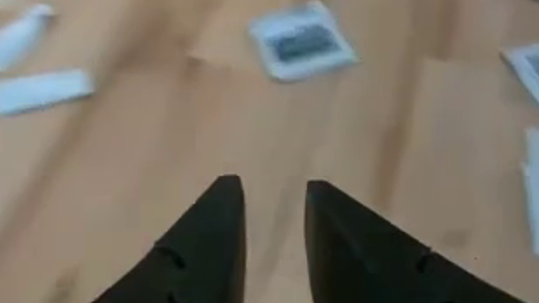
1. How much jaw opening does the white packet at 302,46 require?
0.051 meters.
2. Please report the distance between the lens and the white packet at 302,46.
0.338 meters.
